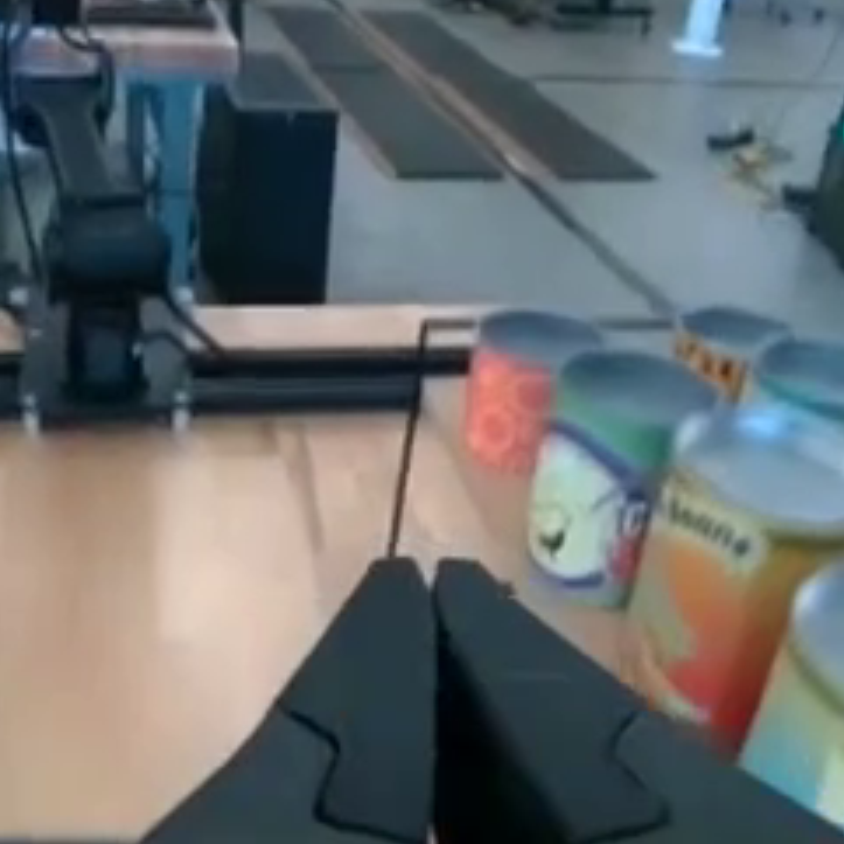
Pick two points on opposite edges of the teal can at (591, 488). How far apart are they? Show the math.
Actual size ≈ 9.8 cm
Edge pixels: (547, 581), (653, 360)
Size in pixels = sqrt((653 - 547)^2 + (581 - 360)^2) = 245 px
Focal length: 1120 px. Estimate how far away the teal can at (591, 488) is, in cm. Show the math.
Depth = focal length * actual size / size in pixels = 1120 * 9.8 / 245 = 44.8 cm
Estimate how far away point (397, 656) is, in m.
0.08
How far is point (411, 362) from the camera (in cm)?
92.9
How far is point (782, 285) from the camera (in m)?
3.67
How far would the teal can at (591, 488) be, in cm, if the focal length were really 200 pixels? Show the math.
Depth = focal length * actual size / size in pixels = 200 * 9.8 / 245 = 8.0 cm
